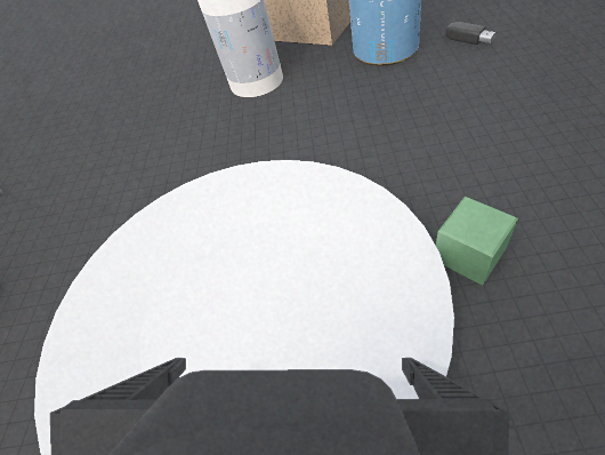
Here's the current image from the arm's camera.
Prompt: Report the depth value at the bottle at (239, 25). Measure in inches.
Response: 12.8

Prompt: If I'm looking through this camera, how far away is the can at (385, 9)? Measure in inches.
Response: 12.8

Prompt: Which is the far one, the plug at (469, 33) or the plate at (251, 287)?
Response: plug

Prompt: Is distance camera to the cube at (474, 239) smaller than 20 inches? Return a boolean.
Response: True

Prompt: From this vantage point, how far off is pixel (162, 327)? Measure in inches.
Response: 9.0

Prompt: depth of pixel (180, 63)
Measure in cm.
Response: 44.9

